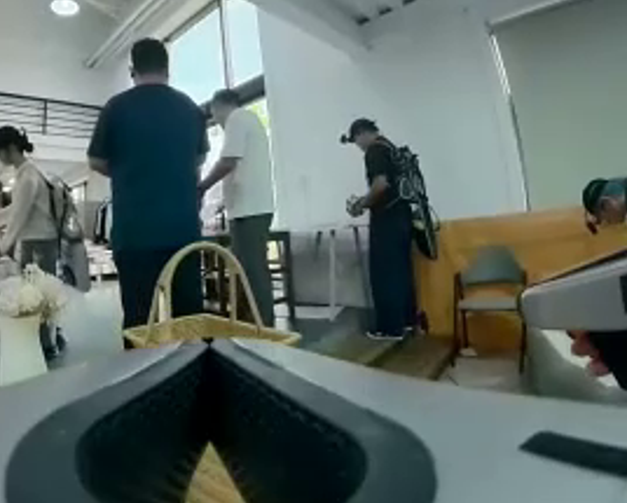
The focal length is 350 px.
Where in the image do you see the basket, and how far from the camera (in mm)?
(204, 326), 568 mm

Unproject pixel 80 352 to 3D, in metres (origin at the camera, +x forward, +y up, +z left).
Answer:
(1.956, -0.723, 1.429)

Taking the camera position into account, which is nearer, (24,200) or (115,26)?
(24,200)

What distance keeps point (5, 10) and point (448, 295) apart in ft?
22.519

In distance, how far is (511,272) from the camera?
106.48 inches

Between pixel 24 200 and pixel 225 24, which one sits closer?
pixel 24 200

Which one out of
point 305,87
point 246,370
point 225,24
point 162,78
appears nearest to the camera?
point 246,370

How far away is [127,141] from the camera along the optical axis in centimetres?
123.7

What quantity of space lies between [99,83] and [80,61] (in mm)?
535

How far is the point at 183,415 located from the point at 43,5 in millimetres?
6423

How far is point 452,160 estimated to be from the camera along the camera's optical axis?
298.1 cm

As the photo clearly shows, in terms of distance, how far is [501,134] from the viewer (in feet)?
9.065

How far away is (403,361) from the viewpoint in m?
2.439

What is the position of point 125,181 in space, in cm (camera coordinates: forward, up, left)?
(127.6, 27.0, 75.8)

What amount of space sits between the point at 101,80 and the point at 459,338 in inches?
260.48

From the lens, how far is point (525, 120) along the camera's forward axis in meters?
2.743

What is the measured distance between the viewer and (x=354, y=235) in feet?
10.157

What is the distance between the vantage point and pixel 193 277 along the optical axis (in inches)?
59.00
